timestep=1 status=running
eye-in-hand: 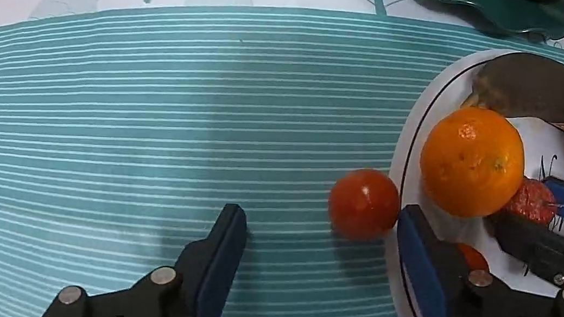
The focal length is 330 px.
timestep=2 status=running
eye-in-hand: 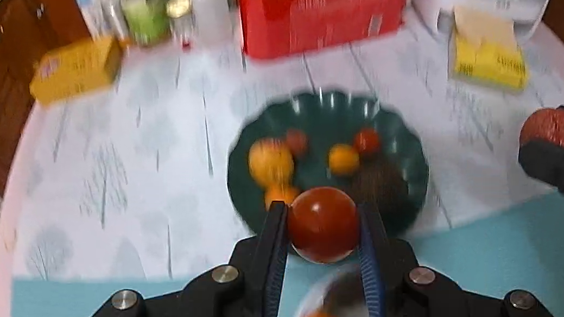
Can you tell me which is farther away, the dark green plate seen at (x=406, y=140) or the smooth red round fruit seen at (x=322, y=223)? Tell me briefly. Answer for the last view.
That's the dark green plate.

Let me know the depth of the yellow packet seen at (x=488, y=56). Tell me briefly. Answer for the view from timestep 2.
I'd estimate 475 millimeters.

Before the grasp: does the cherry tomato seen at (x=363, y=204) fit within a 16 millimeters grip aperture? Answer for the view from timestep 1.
Nope.

